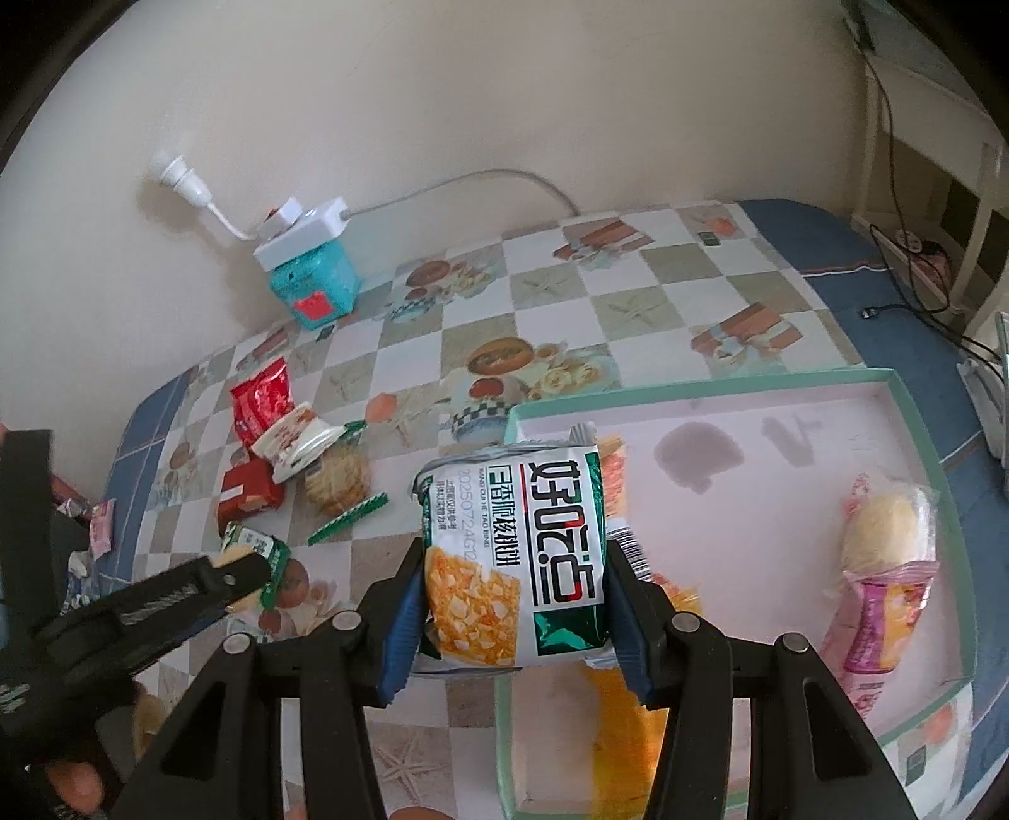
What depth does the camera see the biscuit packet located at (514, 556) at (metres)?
In this image, the depth of the biscuit packet located at (514, 556) is roughly 0.094 metres.
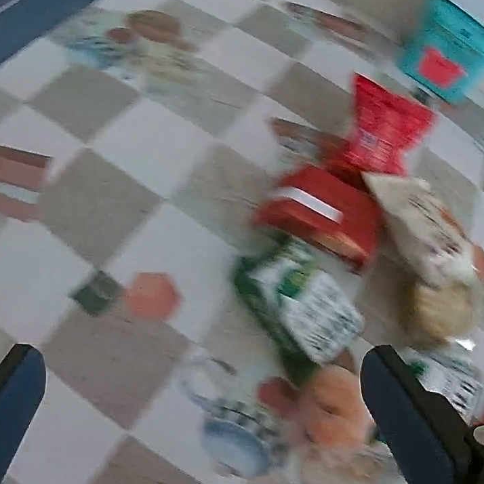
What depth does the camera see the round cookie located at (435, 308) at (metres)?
In this image, the depth of the round cookie located at (435, 308) is roughly 0.229 metres.
